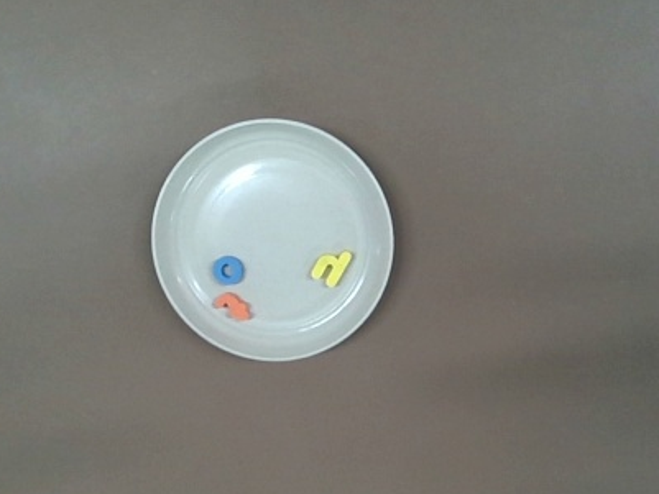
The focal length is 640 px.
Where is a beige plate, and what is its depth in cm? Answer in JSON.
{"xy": [270, 178], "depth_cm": 52.4}
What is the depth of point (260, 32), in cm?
49.9
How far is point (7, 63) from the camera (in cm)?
51.5
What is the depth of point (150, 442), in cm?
59.8
